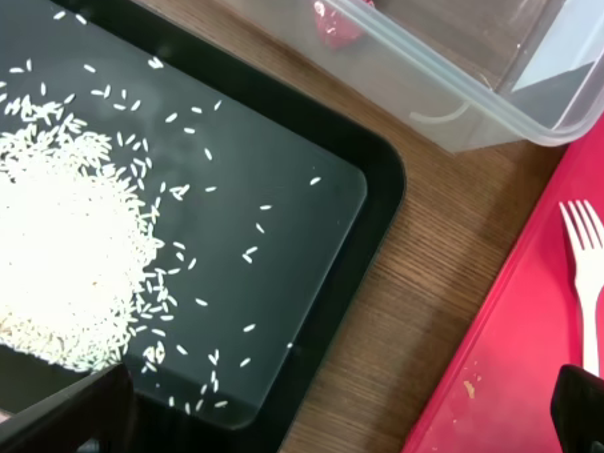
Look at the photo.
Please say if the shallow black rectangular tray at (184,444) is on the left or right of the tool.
Left
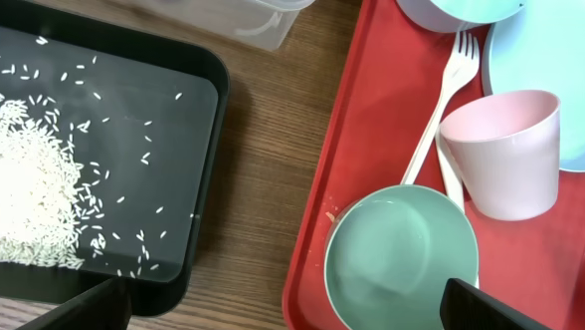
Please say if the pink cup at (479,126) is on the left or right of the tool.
Right
